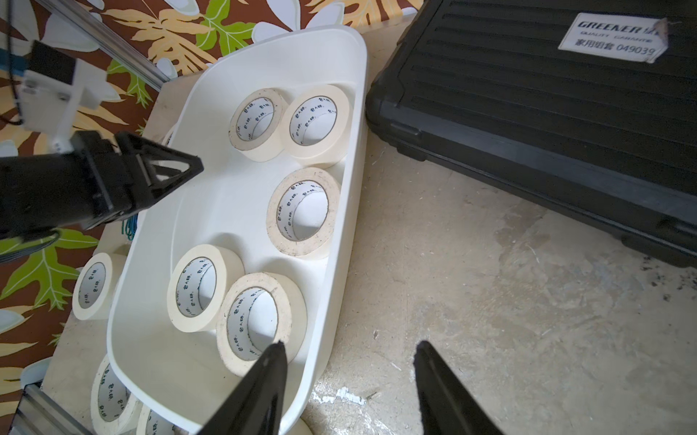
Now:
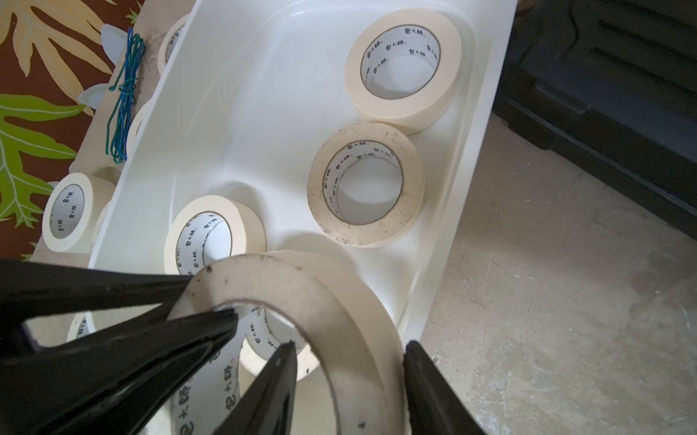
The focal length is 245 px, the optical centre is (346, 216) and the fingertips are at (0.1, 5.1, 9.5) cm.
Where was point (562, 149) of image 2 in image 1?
[430, 158]
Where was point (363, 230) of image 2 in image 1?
[306, 243]
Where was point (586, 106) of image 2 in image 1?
[418, 130]
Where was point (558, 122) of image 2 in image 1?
[414, 142]
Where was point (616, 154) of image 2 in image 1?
[449, 155]
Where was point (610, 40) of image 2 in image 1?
[422, 90]
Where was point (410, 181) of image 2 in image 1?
[333, 201]
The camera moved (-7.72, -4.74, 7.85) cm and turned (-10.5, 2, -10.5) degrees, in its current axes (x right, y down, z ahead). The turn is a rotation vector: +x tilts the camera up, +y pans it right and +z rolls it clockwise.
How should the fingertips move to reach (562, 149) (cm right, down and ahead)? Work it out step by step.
Same point in image 1: (430, 158)
Lens distortion: small
Corrected for the turn = (430, 158) rotated by (10.5, -2, 10.5) degrees = (439, 126)
Shift in x = 439 - 562 = -123 px
Pixels from centre = 439 - 346 = 93 px
Depth = (focal length * move right - pixels from centre * move ahead) / shift = (245 * (-7.72) - 93 * 7.85) / (-123) = (-1891.4 - 730.05) / (-123) = -2621.45 / (-123) = 21.3 cm
Right of the camera ≈ 18.8 cm
Down from the camera ≈ -5.5 cm
From the fingertips = (right, down, depth) - fingertips = (18.8, -5.5, 21.3) - (0.1, 5.1, 9.5) = (18.7, -10.6, 11.8) cm
Between the fingers? no
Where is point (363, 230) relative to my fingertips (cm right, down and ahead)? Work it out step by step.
Same point in image 1: (306, 243)
Lens distortion: small
Corrected for the turn = (306, 243) rotated by (10.5, -2, 10.5) degrees = (297, 190)
Shift in x = 297 - 363 = -66 px
Pixels from centre = 297 - 346 = -49 px
Depth = (focal length * move right - pixels from centre * move ahead) / shift = (245 * (-7.72) - (-49) * 7.85) / (-66) = (-1891.4 - (-384.65)) / (-66) = -1506.75 / (-66) = 22.8 cm
Right of the camera = (x - centre x) * depth / focal length = (363 - 346) * 22.8 / 245 = 1.6 cm
Down from the camera = (y - centre y) * depth / focal length = (230 - 216) * 22.8 / 245 = 1.3 cm
From the fingertips = (right, down, depth) - fingertips = (1.6, 1.3, 22.8) - (0.1, 5.1, 9.5) = (1.5, -3.8, 13.3) cm
Between the fingers? no
